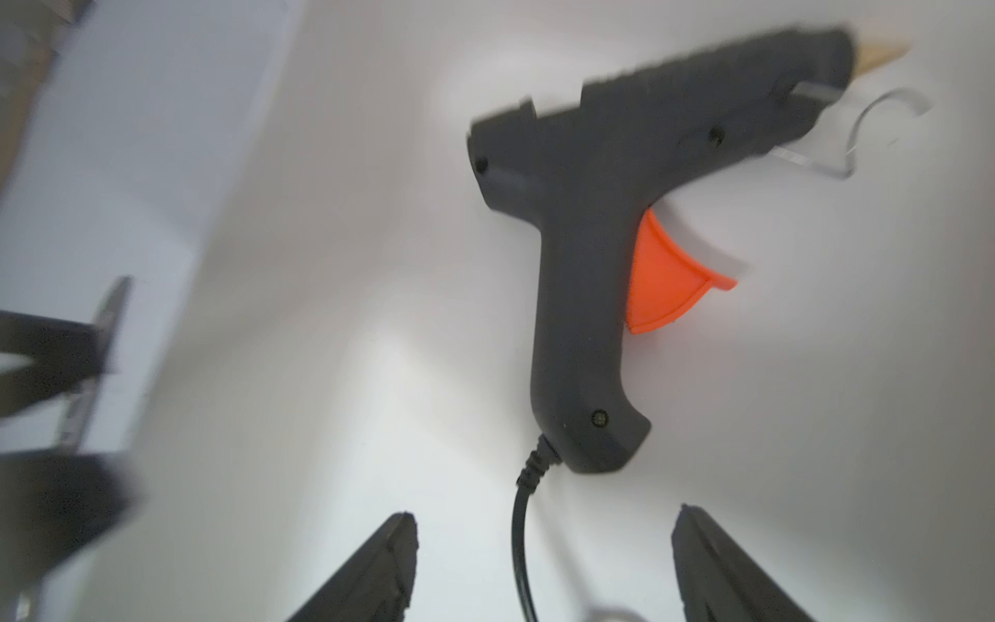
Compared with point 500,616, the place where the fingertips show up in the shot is higher.
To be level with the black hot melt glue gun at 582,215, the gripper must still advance 6 centimeters.
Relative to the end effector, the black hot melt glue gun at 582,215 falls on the right.
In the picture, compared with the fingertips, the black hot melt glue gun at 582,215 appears higher.
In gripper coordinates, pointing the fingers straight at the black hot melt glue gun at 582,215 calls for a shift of 2 centimeters to the right and 6 centimeters up.
